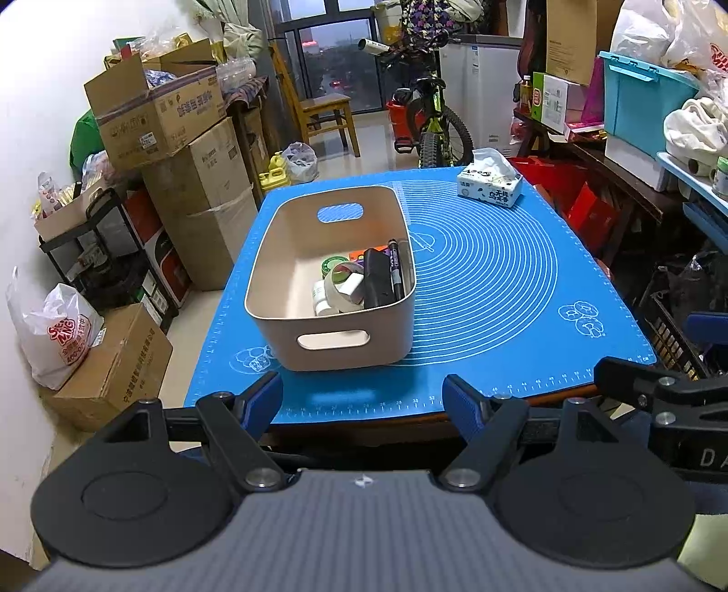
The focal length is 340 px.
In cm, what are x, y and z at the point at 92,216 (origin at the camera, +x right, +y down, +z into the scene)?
(-84.2, -24.7, 77.1)

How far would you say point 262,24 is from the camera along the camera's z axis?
5.379 feet

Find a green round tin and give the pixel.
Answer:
(332, 264)

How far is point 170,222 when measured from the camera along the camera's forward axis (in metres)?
1.114

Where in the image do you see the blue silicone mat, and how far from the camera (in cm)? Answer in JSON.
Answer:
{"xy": [492, 292], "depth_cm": 49.9}

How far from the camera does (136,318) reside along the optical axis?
36.57 inches

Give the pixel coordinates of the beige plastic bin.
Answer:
[335, 337]

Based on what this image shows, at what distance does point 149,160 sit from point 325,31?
2623 millimetres

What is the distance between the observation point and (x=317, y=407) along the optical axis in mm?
395

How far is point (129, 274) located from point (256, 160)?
3.186 feet

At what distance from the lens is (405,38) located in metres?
1.783

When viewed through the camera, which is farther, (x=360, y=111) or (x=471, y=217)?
(x=360, y=111)

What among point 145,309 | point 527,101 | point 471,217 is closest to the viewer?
point 471,217

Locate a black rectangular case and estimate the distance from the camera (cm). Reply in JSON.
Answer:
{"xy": [378, 278], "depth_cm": 49.4}

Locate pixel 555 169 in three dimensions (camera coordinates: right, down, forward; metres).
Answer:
(0.749, -0.503, 1.125)

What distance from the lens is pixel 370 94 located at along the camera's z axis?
9.716 ft

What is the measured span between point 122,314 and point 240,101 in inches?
38.21

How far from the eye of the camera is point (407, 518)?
0.047 metres

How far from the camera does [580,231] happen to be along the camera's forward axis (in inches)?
38.76

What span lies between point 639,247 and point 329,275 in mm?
988

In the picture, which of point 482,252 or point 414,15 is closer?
point 482,252
